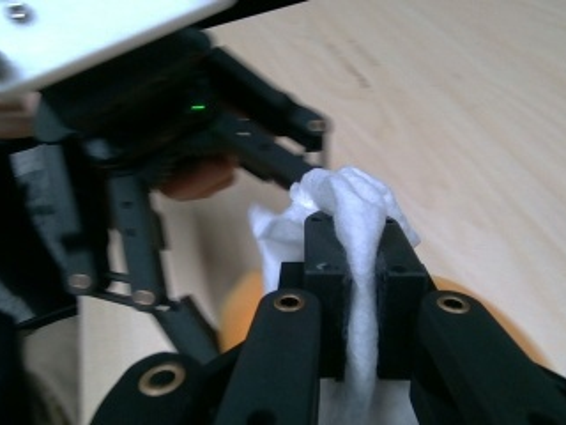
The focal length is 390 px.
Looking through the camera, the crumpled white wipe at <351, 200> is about 0.095 m away.
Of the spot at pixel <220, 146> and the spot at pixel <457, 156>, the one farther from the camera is the spot at pixel <457, 156>.
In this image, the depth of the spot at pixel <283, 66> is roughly 0.393 m.
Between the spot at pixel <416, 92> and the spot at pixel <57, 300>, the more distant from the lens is the spot at pixel <57, 300>.
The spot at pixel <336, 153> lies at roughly 0.304 m from the camera.
